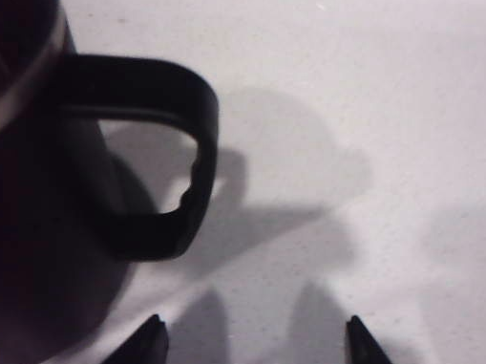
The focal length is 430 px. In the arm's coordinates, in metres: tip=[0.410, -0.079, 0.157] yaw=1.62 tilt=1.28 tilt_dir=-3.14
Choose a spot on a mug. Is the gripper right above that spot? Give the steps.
Mug: pixel (45, 221)
Where the gripper would land: below the picture
Gap right in the picture ≈ -0.052 m
Gap up in the picture ≈ 0.021 m
Picture right, in the arm's axes = (cos(yaw), sin(yaw)) = (cos(1.62), sin(1.62)) = (-0.049, 0.999)
Picture up, in the arm's axes = (-sin(yaw), cos(yaw)) = (-0.999, -0.049)
Move = gap right * picture right + gap up * picture up = -0.052 * (-0.049, 0.999) + 0.021 * (-0.999, -0.049) = (-0.018, -0.053) m
Goal = tip + move = (0.410, -0.079) + (-0.018, -0.053) = (0.392, -0.132) m
Distance to move = sqrt((-0.018)^2 + (-0.053)^2) = 0.056 m
Lined up (within 0.02 m)? 0.056 >= 0.02, so no
